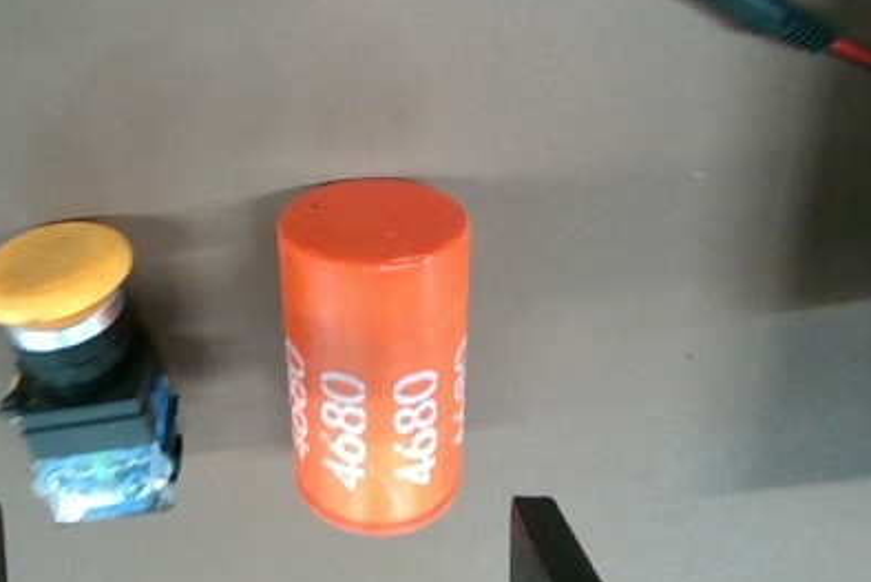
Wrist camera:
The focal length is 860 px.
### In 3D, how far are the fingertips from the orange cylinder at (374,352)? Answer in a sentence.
Measured from the fingertips, the orange cylinder at (374,352) is 1.9 in away.

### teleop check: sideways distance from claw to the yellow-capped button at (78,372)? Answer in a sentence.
Laterally, the yellow-capped button at (78,372) lies away from the gripper tips by 1.9 in left.

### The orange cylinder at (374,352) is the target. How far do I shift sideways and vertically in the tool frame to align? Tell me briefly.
Shift 0.9 in right and 0.9 in up.

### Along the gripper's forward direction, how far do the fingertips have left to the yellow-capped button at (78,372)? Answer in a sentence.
The along-axis distance from the fingertips to the yellow-capped button at (78,372) works out to 2.0 in.

